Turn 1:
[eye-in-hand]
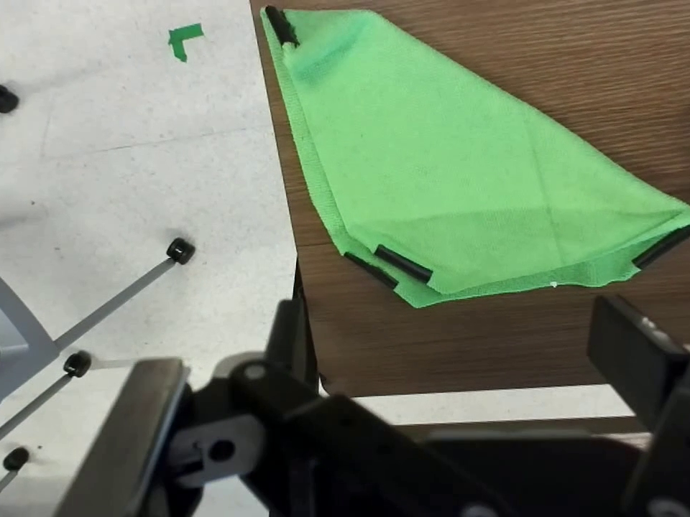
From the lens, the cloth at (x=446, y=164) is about 386 millimetres away.
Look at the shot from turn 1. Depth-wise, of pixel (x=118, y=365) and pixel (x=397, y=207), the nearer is pixel (x=397, y=207).
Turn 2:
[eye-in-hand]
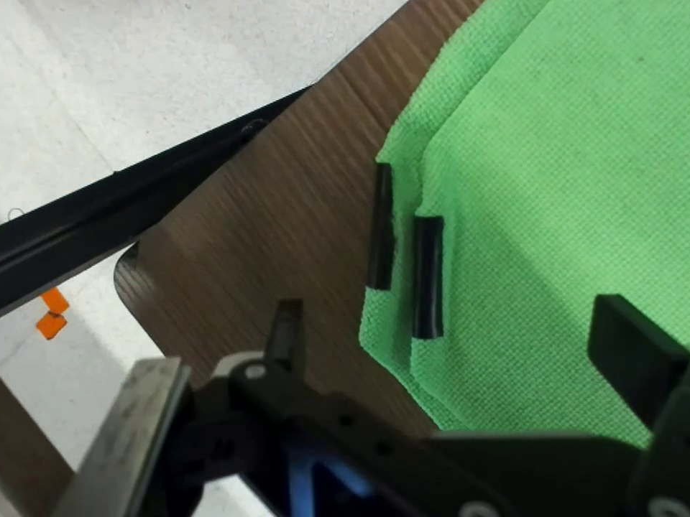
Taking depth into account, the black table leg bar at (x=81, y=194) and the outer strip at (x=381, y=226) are 124 millimetres apart.
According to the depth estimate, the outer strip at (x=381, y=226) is 202 millimetres from the camera.
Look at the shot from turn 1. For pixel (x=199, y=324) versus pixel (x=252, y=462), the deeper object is pixel (x=199, y=324).
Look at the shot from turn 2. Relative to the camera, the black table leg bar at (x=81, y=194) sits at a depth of 220 millimetres.
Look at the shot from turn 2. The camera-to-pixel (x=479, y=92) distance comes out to 189 millimetres.
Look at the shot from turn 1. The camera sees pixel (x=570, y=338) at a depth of 412 millimetres.
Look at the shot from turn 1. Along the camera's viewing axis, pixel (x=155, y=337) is 1293 millimetres out.
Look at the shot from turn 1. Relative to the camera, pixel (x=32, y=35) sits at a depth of 1135 millimetres.
